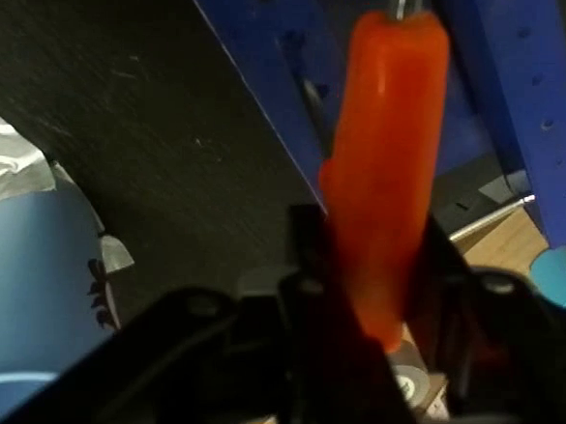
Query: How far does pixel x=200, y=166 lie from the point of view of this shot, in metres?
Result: 0.358 m
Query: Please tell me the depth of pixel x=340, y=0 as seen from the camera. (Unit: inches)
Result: 11.8 in
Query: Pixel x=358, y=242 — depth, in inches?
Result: 6.0 in
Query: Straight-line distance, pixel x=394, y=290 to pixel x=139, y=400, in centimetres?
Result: 7.3 cm
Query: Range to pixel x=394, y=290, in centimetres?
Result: 15.4 cm
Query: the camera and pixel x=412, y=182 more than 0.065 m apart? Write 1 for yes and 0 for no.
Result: 1
